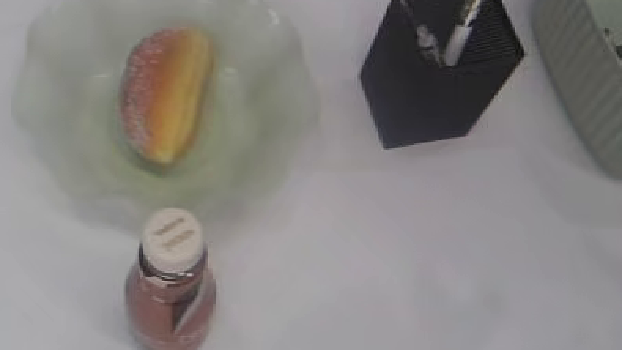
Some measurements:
Tell me if the bread would slide into a 1 in opening without touching the sides. no
What is the distance between the plate seen at column 260, row 107 and the black pen holder seen at column 421, row 100, measured point to point? Measure in inches. Answer in a sentence. Going straight from the plate seen at column 260, row 107 to the black pen holder seen at column 421, row 100 covers 4.8 in.
i need the depth for the bread
Measure in inches. Answer in a sentence. Looking through the camera, the bread is about 21.9 in away.
